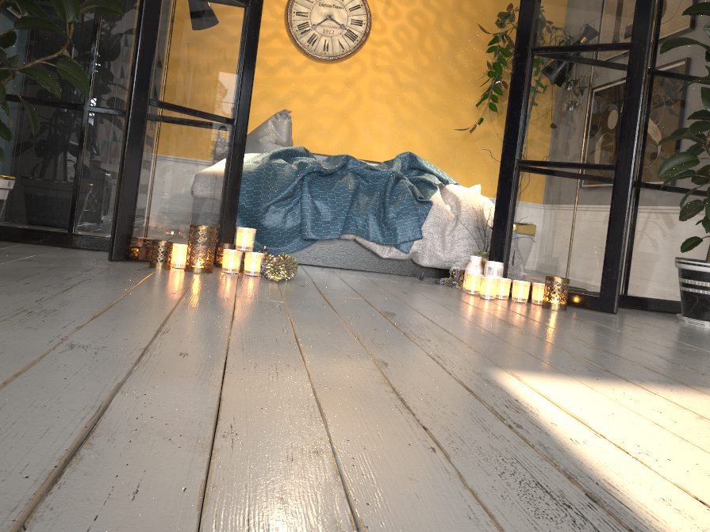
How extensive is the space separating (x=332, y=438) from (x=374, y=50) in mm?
5355

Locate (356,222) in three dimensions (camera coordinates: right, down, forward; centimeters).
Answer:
(1, -23, 372)

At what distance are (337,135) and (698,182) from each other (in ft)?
10.6

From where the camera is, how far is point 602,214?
3.16 metres

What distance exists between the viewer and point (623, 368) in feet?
6.06

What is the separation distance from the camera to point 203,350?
1.46 m

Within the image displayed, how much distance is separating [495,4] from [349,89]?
5.00 ft

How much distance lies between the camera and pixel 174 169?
9.66 ft

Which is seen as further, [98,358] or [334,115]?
[334,115]

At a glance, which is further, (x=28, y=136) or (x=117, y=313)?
(x=28, y=136)

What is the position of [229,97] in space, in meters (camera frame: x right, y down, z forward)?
(-0.57, -0.76, 3.13)

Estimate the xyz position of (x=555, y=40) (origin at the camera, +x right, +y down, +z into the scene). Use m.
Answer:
(0.96, -1.08, 3.29)

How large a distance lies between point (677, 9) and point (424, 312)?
229 centimetres

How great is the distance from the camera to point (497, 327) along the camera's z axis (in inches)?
92.0

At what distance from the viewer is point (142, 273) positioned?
2579 millimetres

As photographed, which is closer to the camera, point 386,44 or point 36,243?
point 36,243

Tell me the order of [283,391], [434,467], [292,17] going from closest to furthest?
[434,467] < [283,391] < [292,17]

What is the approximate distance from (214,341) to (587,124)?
2.30m

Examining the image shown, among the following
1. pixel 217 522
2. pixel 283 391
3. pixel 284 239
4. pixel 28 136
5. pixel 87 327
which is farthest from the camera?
pixel 284 239

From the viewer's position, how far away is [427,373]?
4.93 ft

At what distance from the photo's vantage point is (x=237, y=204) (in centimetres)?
326

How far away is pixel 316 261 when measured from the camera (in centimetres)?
385

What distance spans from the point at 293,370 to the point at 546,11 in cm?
264
